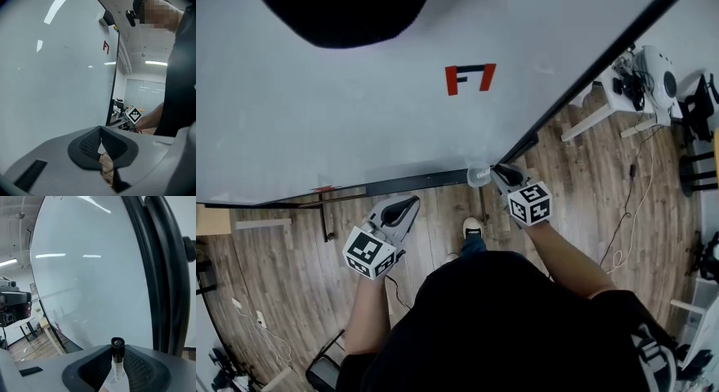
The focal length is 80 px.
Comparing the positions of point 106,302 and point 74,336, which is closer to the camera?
point 106,302

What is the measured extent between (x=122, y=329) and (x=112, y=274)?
88 mm

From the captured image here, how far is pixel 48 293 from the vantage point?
1.439 feet

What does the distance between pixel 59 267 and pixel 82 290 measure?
0.120m

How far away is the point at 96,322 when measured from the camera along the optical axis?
0.169m

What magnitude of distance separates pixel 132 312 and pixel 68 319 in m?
0.267

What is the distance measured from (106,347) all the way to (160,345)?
0.074 metres

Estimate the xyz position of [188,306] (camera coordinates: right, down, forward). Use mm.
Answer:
(79, 8, 42)

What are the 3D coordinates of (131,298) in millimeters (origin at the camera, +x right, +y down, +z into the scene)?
(42, 5, 98)

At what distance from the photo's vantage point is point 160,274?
0.061 m

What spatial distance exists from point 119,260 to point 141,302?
0.059m

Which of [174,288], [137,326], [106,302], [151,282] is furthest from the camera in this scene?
[106,302]

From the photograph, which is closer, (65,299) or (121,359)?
(121,359)

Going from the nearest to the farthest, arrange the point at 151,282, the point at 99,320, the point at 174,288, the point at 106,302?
1. the point at 174,288
2. the point at 151,282
3. the point at 106,302
4. the point at 99,320

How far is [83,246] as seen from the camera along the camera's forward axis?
0.141m

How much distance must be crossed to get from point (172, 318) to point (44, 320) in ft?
6.606

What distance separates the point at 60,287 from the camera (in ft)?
0.881

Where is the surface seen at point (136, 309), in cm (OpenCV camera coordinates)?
(5.0, 2.0, 9.5)

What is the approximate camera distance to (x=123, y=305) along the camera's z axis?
10.9 centimetres

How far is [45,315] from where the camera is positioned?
0.960 metres

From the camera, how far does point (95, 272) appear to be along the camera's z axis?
0.133 m

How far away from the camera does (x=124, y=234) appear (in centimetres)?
8.4
